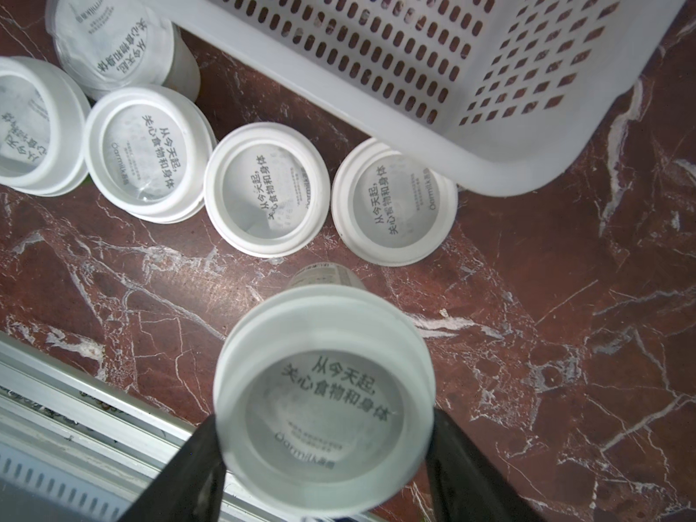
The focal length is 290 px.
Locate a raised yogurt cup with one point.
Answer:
[325,397]

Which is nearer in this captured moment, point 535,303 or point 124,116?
point 124,116

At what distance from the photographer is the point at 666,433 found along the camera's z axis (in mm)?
289

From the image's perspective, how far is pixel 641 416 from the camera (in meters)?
0.285

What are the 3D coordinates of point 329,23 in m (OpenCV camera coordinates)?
(-0.015, -0.164, 0.214)

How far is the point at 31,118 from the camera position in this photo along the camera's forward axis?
15.7cm

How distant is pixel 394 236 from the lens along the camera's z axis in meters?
0.179

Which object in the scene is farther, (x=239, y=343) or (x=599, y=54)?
(x=599, y=54)

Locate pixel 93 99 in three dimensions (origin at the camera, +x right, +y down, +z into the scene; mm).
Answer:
(-156, -92, 168)

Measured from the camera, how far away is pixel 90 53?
162 millimetres

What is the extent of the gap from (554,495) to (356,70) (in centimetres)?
39.9

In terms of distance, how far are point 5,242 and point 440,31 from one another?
0.390 metres

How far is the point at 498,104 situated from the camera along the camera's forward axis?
0.185 m

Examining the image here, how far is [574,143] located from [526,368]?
0.201 m

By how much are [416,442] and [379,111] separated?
11.9 cm

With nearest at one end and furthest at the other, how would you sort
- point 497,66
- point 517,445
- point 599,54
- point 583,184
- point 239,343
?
point 239,343 < point 599,54 < point 497,66 < point 583,184 < point 517,445

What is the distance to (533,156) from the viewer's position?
138mm

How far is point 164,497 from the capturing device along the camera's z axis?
0.059m
